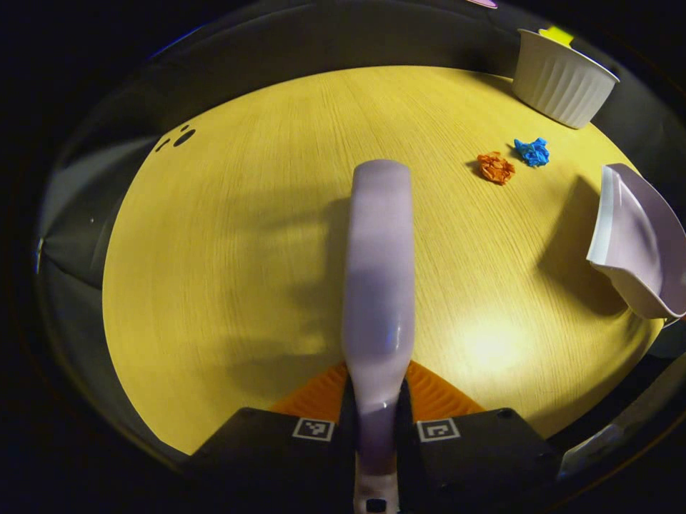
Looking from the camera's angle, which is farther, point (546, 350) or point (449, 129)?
point (449, 129)

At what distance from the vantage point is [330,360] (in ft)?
0.494

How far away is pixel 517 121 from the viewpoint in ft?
0.641

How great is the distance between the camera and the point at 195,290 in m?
0.185

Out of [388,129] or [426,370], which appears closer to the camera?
[426,370]

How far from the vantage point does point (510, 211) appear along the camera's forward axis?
164 millimetres

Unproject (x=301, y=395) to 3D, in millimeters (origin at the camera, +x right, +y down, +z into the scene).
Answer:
(-23, 77, 93)

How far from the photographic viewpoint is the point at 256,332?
0.544 feet

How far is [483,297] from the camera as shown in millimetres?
147

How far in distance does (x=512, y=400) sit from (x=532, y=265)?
0.136m

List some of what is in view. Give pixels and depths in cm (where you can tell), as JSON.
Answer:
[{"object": "round wooden table", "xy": [260, 235], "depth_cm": 18.9}, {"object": "broom", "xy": [379, 286]}]

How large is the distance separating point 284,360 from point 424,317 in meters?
0.112

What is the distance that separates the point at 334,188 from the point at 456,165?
12.0 cm

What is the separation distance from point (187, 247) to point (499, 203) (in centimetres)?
30.8

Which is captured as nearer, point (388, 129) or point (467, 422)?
point (467, 422)

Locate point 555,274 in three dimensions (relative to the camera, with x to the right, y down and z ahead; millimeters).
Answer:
(190, 17, 139)

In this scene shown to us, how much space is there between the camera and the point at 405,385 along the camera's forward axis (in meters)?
0.099

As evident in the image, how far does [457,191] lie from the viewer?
0.176 meters
